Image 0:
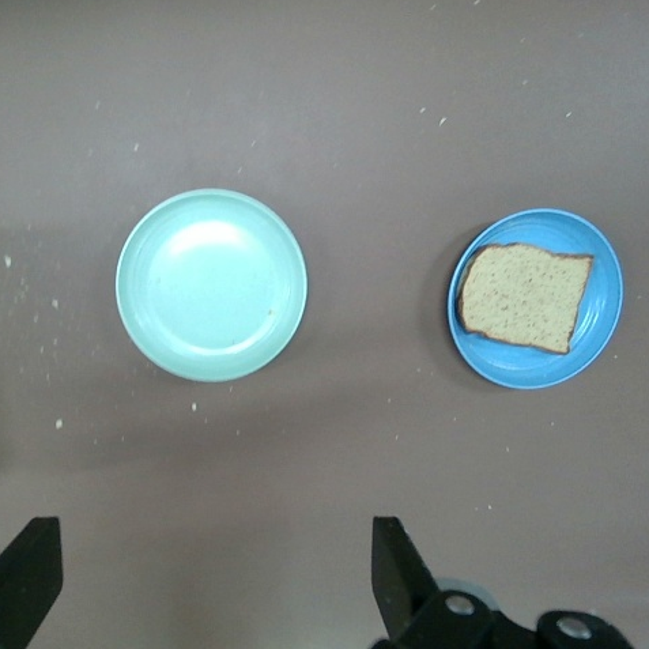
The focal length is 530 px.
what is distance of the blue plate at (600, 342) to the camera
58.1 cm.

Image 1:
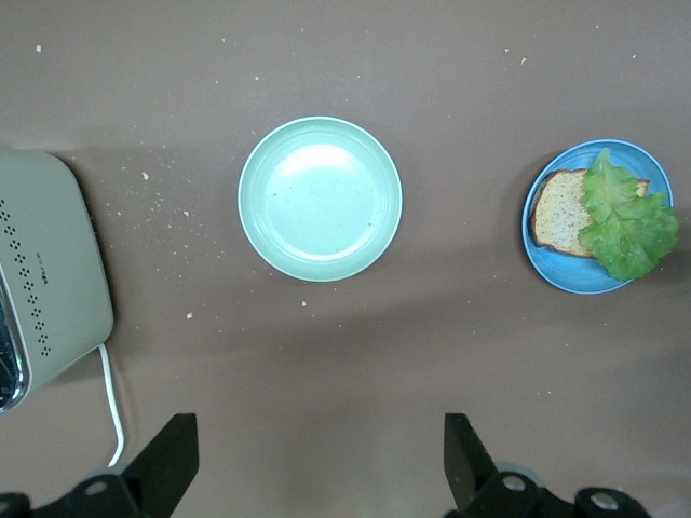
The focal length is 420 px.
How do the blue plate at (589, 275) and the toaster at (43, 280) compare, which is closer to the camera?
The toaster.

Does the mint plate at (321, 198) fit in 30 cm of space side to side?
Yes.

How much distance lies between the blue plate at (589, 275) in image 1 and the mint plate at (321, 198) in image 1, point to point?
37.1 cm.

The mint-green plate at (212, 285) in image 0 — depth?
56.7 cm.

